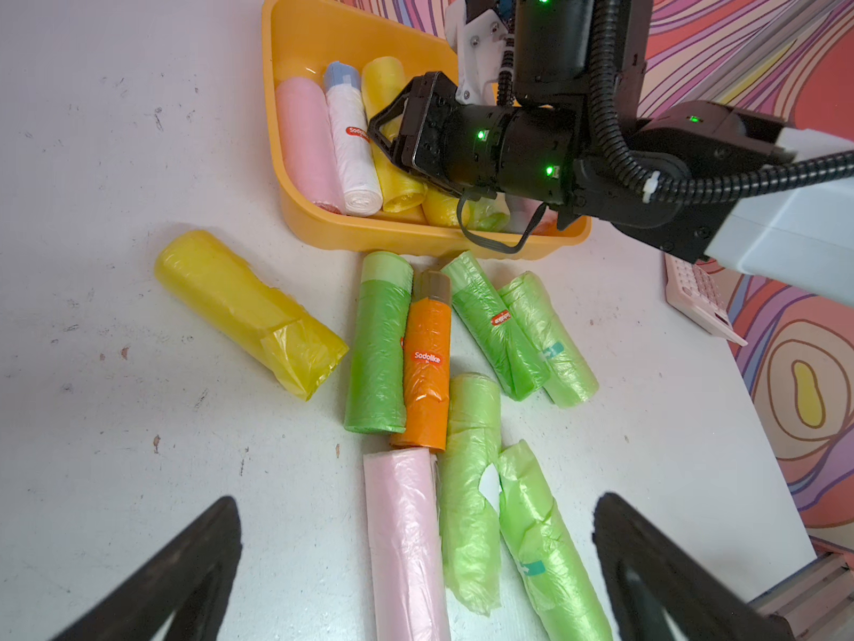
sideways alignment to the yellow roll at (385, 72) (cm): left: 3
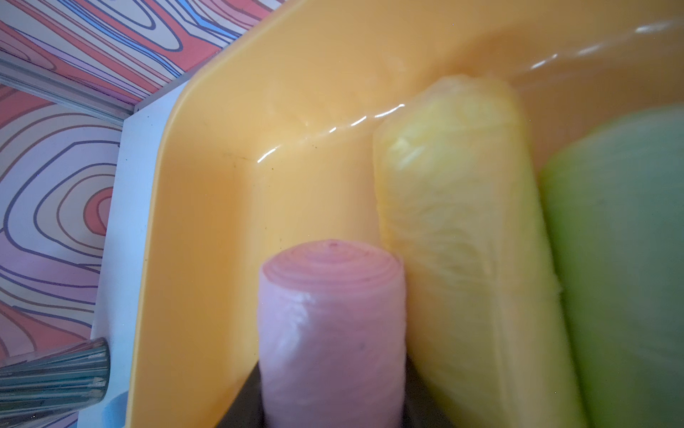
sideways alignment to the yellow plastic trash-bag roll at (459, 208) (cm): right: 4
